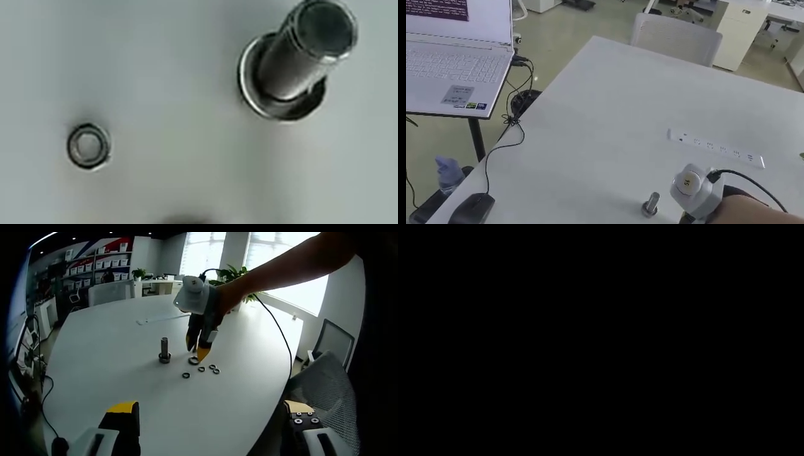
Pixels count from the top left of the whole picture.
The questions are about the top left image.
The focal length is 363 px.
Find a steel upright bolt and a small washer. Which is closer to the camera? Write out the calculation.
Steel upright bolt: at (298, 53), depth ≈ 9.0 cm
Small washer: at (88, 148), depth ≈ 15.0 cm
Comparison: 9.0 < 15.0
Answer: steel upright bolt
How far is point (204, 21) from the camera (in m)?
0.156
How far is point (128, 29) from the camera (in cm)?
15.8
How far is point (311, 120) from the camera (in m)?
0.146
